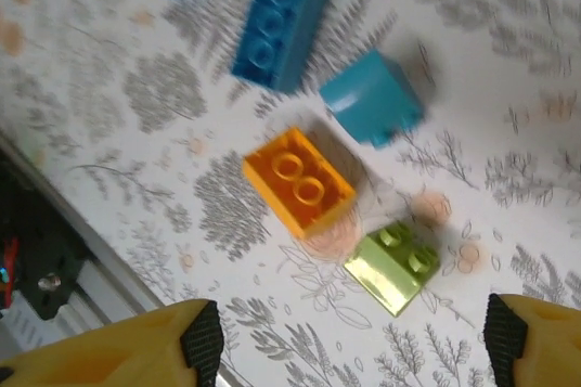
- more remote of the green brick at [394, 267] and the orange brick at [299, 179]: orange brick
- object width the orange brick at [299, 179] (centimetres): 3.4
- the orange brick at [299, 179] longest visible dimension (centimetres): 5.0
